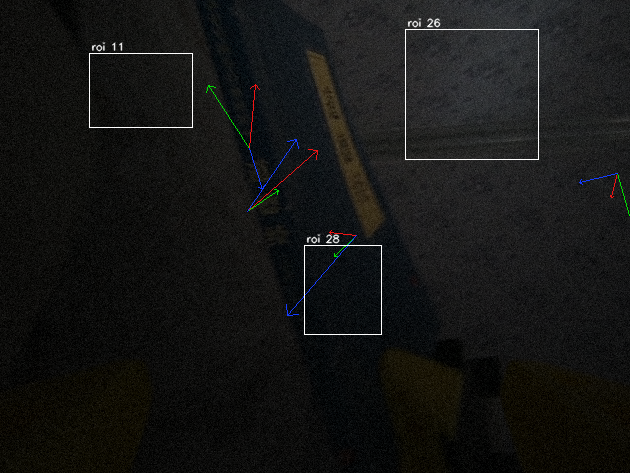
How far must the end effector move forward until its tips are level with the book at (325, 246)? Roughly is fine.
about 2 in
